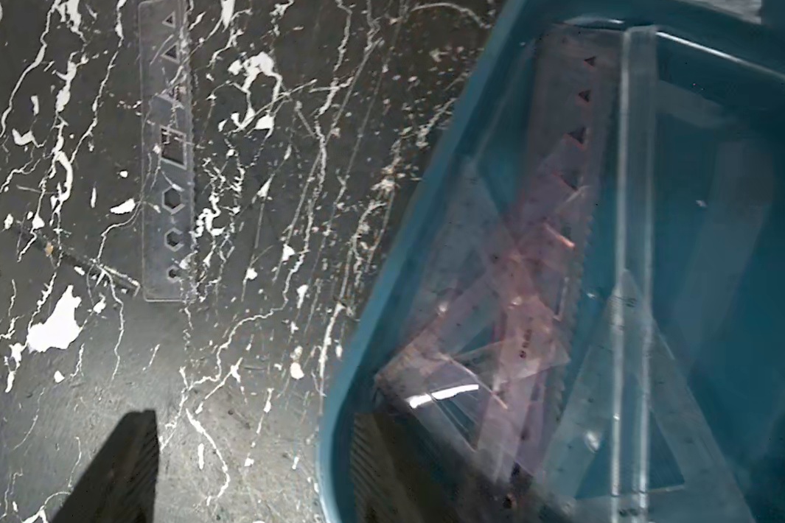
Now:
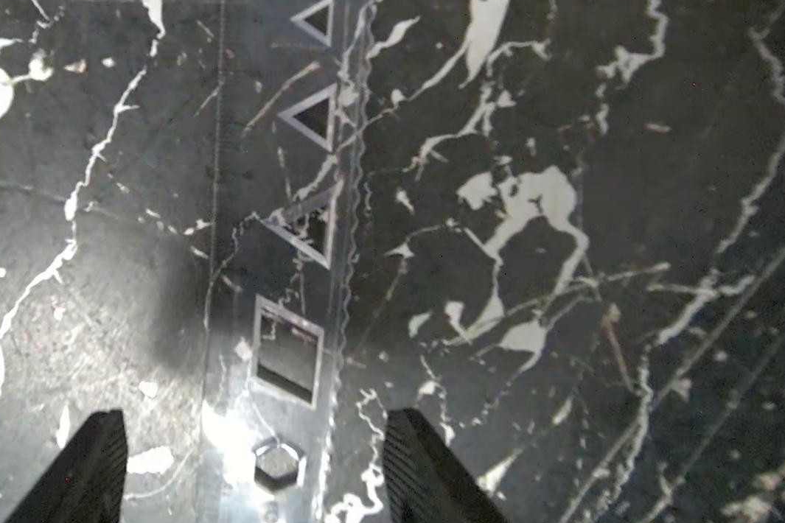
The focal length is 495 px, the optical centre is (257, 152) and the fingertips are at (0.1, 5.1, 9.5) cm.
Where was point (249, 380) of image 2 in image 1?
[160, 161]
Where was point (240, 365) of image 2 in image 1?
[156, 156]
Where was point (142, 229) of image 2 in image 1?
[119, 109]
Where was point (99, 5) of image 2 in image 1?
[102, 34]
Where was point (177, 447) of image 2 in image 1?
[135, 198]
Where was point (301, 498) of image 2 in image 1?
[185, 213]
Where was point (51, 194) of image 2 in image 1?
[88, 103]
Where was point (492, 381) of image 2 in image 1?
[255, 144]
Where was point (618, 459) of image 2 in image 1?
[317, 171]
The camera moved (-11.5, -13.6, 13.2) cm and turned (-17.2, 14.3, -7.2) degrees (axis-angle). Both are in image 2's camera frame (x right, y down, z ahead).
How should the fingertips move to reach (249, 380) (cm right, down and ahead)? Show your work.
Match in image 1: (160, 161)
Lens distortion: small
With the camera's turn undone = (160, 161) rotated by (17.2, -14.3, 7.2) degrees = (23, -21)
Disparity in y = -21 - 380 = -401 px
Pixels from centre = -21 - 152 = -173 px
Depth = (focal length * move down - pixels from centre * move ahead) / disparity = (495 * (-13.6) - (-173) * 13.2) / (-401) = (-6732 - (-2283.6)) / (-401) = -4448.4 / (-401) = 11.1 cm
Right of the camera ≈ -0.2 cm
Down from the camera ≈ 4.8 cm
Offset = (right, down, depth) - fingertips = (-0.2, 4.8, 11.1) - (0.1, 5.1, 9.5) = (-0.3, -0.3, 1.6) cm
Between the fingers? no
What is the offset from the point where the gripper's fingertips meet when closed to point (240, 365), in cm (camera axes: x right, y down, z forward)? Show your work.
Match in image 1: (156, 156)
Lens distortion: small
With the camera's turn undone = (156, 156) rotated by (17.2, -14.3, 7.2) degrees = (18, -28)
Disparity in y = -28 - 365 = -393 px
Pixels from centre = -28 - 152 = -180 px
Depth = (focal length * move down - pixels from centre * move ahead) / disparity = (495 * (-13.6) - (-180) * 13.2) / (-393) = (-6732 - (-2376)) / (-393) = -4356 / (-393) = 11.1 cm
Right of the camera ≈ -0.4 cm
Down from the camera ≈ 4.5 cm
Offset = (right, down, depth) - fingertips = (-0.4, 4.5, 11.1) - (0.1, 5.1, 9.5) = (-0.5, -0.6, 1.6) cm
Between the fingers? no
